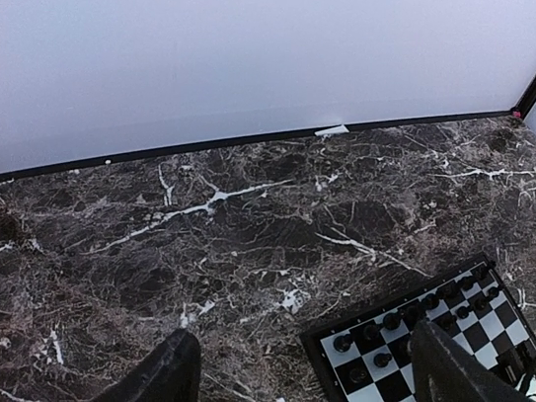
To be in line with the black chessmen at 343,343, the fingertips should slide four centimetres right.
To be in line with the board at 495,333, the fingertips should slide twenty-four centimetres right.
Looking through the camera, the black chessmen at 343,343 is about thirty-one centimetres away.
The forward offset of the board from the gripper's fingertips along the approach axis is sixteen centimetres.
